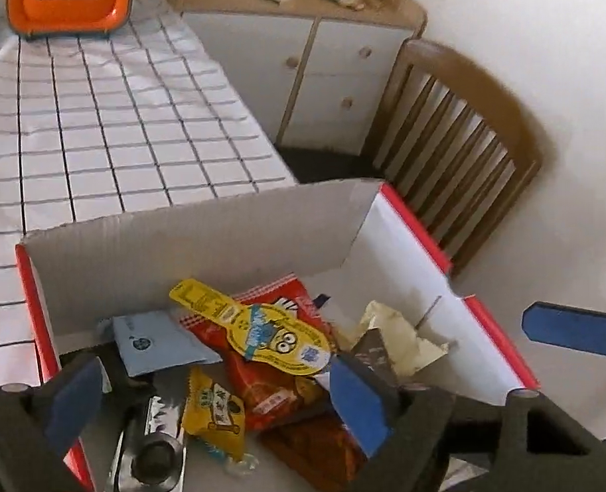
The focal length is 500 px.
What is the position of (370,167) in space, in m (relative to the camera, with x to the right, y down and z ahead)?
(0.172, -0.196, 1.240)

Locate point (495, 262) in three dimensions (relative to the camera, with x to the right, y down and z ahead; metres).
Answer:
(0.441, 0.038, 1.075)

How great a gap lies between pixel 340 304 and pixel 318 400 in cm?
12.4

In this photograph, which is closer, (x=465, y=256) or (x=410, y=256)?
(x=410, y=256)

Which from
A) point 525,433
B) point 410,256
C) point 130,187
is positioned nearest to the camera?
point 525,433

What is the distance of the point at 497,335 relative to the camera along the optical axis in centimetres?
32.8

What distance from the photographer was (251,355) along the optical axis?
324 mm

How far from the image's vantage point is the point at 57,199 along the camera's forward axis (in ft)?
1.402

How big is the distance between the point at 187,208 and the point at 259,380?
125 mm

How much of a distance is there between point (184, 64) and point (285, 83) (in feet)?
1.281

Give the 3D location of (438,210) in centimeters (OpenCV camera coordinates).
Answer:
(30.9, -7.9, 109.8)

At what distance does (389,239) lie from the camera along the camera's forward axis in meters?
0.404

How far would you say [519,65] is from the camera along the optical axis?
919mm

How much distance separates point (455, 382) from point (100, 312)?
273 millimetres

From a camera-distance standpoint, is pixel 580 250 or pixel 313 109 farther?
pixel 313 109

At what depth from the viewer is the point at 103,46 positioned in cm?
64.8

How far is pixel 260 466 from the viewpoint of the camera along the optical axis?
31.8 centimetres

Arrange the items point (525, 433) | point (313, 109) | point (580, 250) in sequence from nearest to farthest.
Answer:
1. point (525, 433)
2. point (580, 250)
3. point (313, 109)

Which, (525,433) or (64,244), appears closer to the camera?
(525,433)

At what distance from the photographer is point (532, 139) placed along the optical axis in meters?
0.836

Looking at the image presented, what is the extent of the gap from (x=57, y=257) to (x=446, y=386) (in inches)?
11.80

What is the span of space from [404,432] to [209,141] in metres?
0.509

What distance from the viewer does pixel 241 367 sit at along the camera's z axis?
1.084 ft
